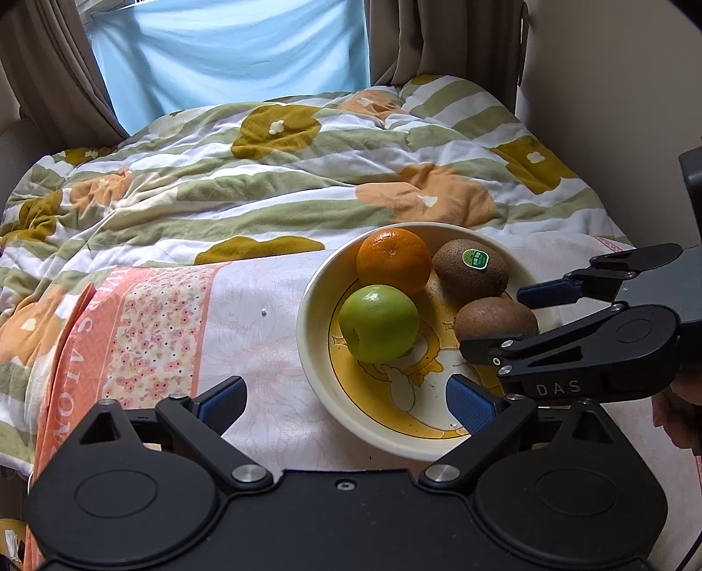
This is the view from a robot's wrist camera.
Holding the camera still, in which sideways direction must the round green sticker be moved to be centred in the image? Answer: Left.
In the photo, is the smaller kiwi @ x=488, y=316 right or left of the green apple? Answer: Right.
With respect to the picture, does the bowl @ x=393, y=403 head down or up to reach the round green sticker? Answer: Up.
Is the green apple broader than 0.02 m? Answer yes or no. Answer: Yes.
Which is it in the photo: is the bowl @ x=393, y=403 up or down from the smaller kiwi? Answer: Down.
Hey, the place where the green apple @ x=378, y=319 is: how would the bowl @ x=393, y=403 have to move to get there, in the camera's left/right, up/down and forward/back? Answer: Left by 0.012 m, up by 0.059 m, back by 0.012 m.
